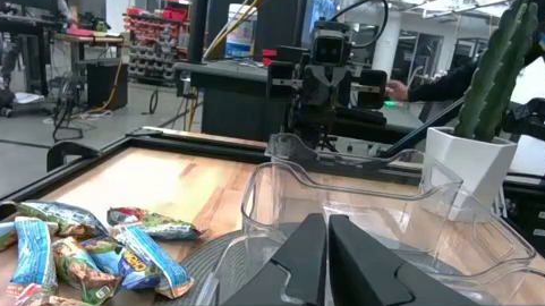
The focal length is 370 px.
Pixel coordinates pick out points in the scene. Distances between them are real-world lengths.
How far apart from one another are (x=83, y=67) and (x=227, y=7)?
213.2 cm

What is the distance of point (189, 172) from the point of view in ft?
2.689

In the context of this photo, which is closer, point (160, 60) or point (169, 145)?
point (169, 145)

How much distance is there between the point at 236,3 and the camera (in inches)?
82.92

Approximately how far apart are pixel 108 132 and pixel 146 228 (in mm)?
2522

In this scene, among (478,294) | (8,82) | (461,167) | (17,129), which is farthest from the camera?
(8,82)

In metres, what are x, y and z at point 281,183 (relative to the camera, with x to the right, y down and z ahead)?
(0.014, 0.044, 0.533)

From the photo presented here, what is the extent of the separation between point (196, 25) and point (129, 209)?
1.351 meters

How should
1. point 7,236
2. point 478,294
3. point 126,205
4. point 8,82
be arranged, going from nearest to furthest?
point 478,294, point 7,236, point 126,205, point 8,82

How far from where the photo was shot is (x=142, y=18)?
4.322 m

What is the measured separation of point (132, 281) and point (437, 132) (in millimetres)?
508

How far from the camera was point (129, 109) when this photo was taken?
11.110ft

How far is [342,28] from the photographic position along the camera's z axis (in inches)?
22.13

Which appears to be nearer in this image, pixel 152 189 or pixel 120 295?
pixel 120 295

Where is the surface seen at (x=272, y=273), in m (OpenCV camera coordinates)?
(0.000, 0.023, 0.069)

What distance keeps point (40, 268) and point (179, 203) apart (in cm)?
30.6

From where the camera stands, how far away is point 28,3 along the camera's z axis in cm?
347.1

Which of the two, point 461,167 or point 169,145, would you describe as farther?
point 169,145

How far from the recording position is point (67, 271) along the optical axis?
0.390m

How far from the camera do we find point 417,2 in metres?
4.162

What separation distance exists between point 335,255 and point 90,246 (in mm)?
439

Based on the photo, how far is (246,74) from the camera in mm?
1548

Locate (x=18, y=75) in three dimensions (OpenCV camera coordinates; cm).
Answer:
(-239.3, -73.1, 360.8)
